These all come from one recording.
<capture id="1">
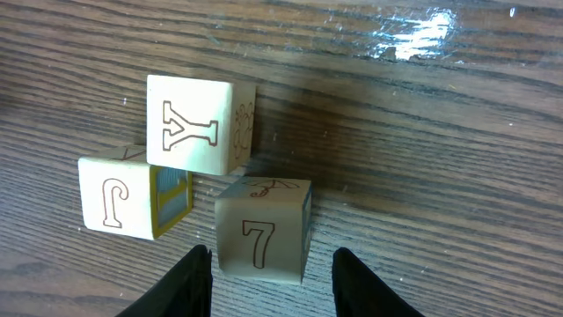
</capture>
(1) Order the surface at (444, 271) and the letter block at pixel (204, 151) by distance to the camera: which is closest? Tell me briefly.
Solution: Going with the letter block at pixel (204, 151).
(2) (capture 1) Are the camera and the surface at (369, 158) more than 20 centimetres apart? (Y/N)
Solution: N
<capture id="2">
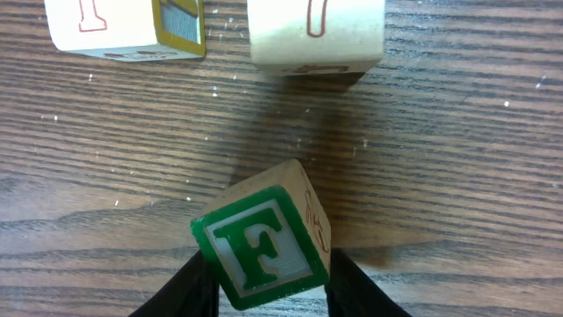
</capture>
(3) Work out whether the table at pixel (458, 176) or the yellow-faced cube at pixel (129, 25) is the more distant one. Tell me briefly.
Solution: The table.
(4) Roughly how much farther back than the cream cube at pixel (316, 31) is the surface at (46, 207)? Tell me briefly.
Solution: Roughly 6.2 centimetres farther from the camera.
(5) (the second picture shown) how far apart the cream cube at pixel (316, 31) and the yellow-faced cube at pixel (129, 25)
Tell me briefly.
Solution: Close to 4.7 centimetres.
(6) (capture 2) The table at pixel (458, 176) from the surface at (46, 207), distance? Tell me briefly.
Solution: Best guess: 16.6 centimetres.
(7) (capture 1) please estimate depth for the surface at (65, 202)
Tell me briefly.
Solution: Maybe 15.0 centimetres.
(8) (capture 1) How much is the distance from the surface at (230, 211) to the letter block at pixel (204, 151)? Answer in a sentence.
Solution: The distance is about 2.1 centimetres.
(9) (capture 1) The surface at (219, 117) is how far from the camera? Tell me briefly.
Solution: Somewhere near 9.1 centimetres.
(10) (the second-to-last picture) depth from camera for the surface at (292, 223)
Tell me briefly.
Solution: Approximately 9.2 centimetres.
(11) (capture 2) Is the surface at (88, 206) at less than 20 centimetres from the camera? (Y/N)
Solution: Y
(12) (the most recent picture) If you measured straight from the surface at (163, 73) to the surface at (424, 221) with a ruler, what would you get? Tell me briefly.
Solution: 10.6 centimetres
